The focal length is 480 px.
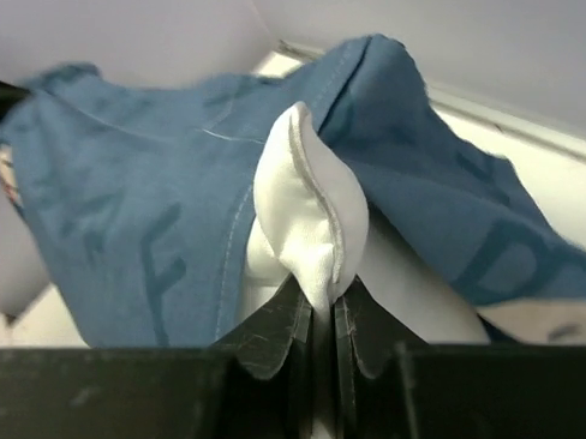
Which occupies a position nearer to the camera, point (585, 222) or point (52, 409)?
point (52, 409)

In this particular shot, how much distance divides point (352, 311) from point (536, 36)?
45.3 centimetres

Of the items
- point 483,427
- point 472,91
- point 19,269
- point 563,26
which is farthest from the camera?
point 19,269

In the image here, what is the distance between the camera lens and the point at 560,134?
1.707 feet

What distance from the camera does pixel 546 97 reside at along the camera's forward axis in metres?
0.50

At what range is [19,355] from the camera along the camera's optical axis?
0.04 meters

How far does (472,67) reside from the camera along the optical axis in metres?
0.55

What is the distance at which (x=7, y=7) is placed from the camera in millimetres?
701

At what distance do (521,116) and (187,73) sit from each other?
0.61 meters

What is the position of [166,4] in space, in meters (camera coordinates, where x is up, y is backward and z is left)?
(0.376, -0.825, 0.221)

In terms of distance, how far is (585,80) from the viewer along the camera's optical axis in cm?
43.8

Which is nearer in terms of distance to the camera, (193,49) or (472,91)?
(472,91)

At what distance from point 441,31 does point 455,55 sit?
0.120ft

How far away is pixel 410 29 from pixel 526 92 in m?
0.17

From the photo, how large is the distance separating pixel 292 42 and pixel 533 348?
0.94 metres

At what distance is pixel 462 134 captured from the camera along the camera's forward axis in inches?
23.27

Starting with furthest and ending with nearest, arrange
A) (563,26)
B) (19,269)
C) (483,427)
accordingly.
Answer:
(19,269)
(563,26)
(483,427)

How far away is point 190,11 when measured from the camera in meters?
0.85

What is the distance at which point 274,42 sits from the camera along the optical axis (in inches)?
37.71

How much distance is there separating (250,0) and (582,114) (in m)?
0.65

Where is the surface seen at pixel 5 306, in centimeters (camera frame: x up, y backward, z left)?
(-15.9, -90.0, 52.6)

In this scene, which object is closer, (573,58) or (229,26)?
(573,58)

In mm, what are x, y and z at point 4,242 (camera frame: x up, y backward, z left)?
(-40, -849, 500)
